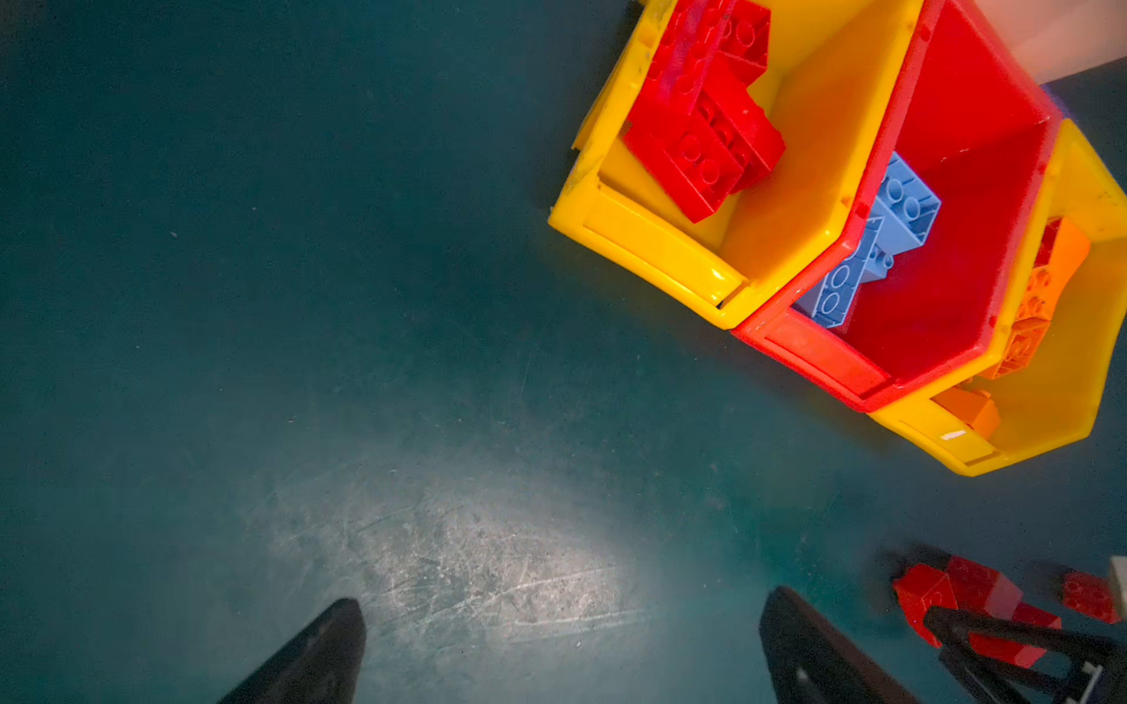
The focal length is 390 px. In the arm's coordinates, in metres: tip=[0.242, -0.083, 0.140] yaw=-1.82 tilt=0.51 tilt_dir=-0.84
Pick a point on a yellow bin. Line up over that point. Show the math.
Yellow bin: at (722, 262)
Where the gripper would land: (481, 467)
Gap right in the image ≈ 0.119 m
Gap up in the image ≈ 0.101 m
Image right, in the arm's axes = (cos(yaw), sin(yaw)) = (cos(-1.82), sin(-1.82)) = (-0.247, -0.969)
Image up, in the arm's axes = (-sin(yaw), cos(yaw)) = (0.969, -0.247)
Move = gap right × image right + gap up × image up = 0.119 × (-0.247, -0.969) + 0.101 × (0.969, -0.247) = (0.068, -0.140) m
New position = tip + move = (0.242, -0.083) + (0.068, -0.140) = (0.310, -0.223) m
Length of the move = √(0.068² + (-0.140)²) = 0.156 m
Lined up before moving (within 0.02 m)? 0.156 ≥ 0.02, so no
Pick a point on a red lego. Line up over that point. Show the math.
Red lego: at (925, 590)
Where the gripper would land: (481, 467)
Gap right in the image ≈ 0.336 m
Gap up in the image ≈ -0.113 m
Image right, in the arm's axes = (cos(yaw), sin(yaw)) = (cos(-1.82), sin(-1.82)) = (-0.247, -0.969)
Image up, in the arm's axes = (-sin(yaw), cos(yaw)) = (0.969, -0.247)
Move = gap right × image right + gap up × image up = 0.336 × (-0.247, -0.969) + (-0.113) × (0.969, -0.247) = (-0.192, -0.298) m
New position = tip + move = (0.242, -0.083) + (-0.192, -0.298) = (0.050, -0.381) m
Length of the move = √((-0.192)² + (-0.298)²) = 0.354 m
Lined up before moving (within 0.02 m)? 0.354 ≥ 0.02, so no
